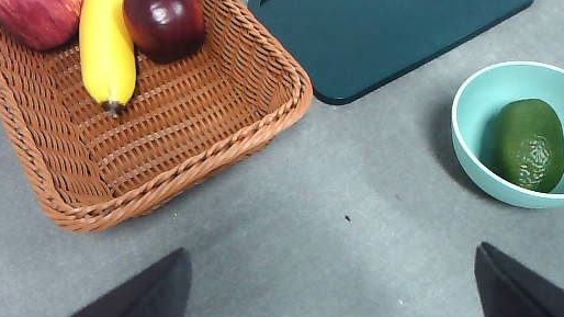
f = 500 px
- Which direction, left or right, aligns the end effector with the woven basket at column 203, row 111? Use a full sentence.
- Relative to my fingers, the woven basket at column 203, row 111 is on my left.
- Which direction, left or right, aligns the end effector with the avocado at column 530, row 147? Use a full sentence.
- Relative to my fingers, the avocado at column 530, row 147 is on my right.
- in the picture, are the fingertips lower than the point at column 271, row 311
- No.
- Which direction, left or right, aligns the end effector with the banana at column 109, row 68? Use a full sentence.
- Relative to my fingers, the banana at column 109, row 68 is on my left.
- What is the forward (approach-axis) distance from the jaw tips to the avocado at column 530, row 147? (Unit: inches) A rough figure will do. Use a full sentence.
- To be level with the avocado at column 530, row 147, the gripper must still advance 9 inches.
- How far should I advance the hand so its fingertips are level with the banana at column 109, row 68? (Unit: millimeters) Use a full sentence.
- Measured along the approach axis, the fingertips are short of the banana at column 109, row 68 by 283 millimeters.
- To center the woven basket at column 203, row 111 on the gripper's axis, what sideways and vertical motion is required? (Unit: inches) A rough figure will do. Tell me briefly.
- It's 4 inches to the left and 2 inches down.
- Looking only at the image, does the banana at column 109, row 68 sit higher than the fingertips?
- Yes.
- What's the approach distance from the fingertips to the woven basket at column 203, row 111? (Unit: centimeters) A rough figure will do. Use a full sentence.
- In the pointing direction, the distance still to close between the jaws and the woven basket at column 203, row 111 is 29 centimeters.
